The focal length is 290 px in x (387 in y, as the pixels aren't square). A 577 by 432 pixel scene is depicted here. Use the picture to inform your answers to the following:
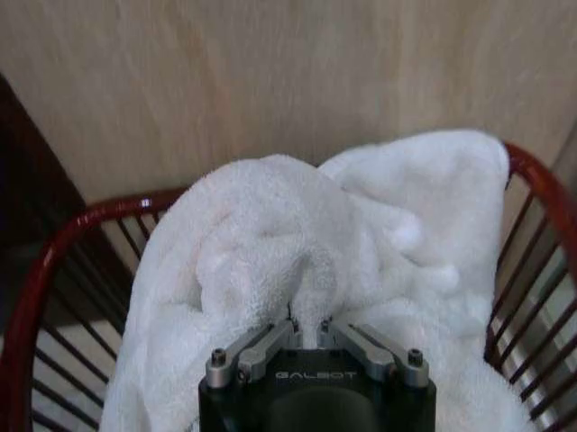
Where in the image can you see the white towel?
[315,261]

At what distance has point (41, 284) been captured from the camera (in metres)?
0.233

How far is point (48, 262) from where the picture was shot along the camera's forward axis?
0.796 feet
